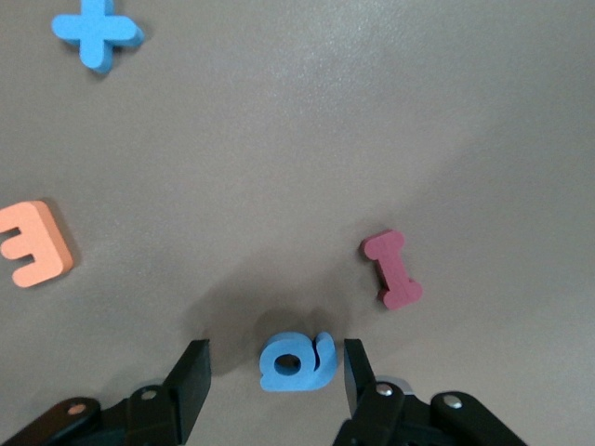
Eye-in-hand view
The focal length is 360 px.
The surface at column 360, row 263 sits six inches from the camera.
Straight-line distance, the surface at column 294, row 413 to the surface at column 360, row 263: three inches.
The camera sees the blue letter @ column 301, row 361 at a depth of six inches.
The range from the camera to the surface at column 451, row 419 is four inches.
